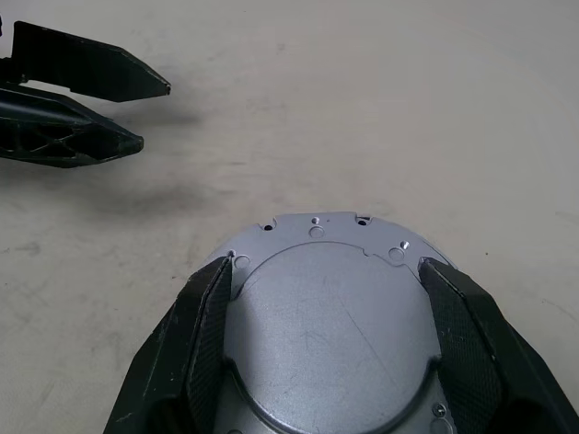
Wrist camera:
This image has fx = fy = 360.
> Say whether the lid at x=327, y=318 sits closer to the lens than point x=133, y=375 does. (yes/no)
no
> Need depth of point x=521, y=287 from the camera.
12.6 cm
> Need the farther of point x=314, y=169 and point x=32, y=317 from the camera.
point x=314, y=169
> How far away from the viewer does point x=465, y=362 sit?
7.4 cm
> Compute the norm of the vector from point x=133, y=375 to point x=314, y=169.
12.6 cm
